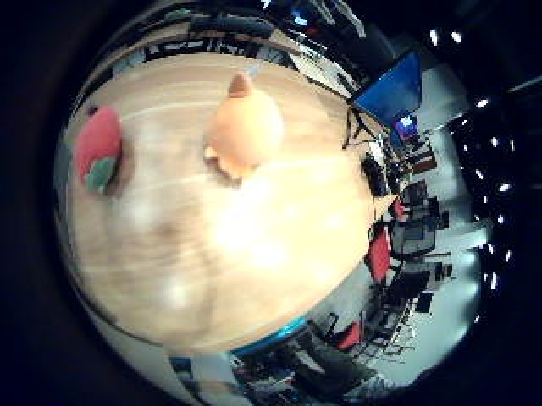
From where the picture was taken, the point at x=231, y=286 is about 16 cm away.
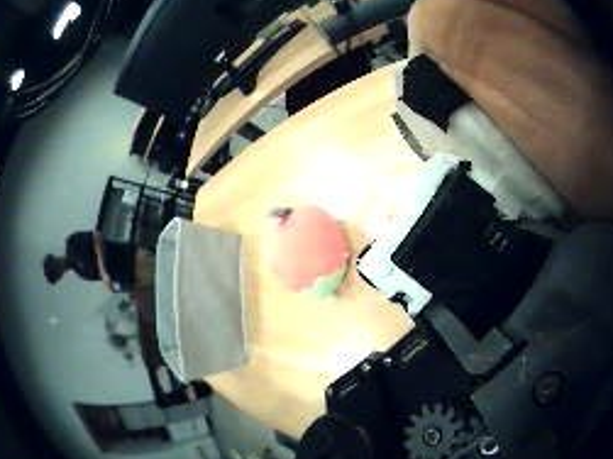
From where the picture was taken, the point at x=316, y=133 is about 36 cm away.
